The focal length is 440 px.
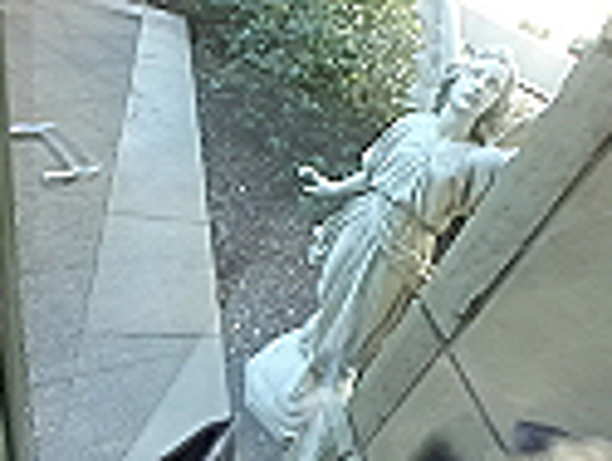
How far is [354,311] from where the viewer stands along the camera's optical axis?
1.161m

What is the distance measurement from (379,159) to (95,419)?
1.135 meters

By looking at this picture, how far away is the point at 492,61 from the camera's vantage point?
97.8 centimetres

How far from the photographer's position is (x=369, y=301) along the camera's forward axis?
1126mm

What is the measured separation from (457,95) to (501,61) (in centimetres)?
11.8

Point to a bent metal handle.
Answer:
(66, 159)

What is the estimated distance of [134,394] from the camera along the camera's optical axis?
1478 millimetres

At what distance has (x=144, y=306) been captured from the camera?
5.817 feet

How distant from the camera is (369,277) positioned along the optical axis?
1107mm

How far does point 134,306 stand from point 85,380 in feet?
1.199

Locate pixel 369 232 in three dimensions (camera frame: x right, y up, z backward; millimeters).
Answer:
(158, -6, -1094)

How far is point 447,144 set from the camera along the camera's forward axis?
102.3cm

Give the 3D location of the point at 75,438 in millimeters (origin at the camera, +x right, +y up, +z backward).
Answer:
(-650, -590, -1266)

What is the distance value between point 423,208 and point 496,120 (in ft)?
0.853

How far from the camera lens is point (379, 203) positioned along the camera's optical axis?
1088 mm
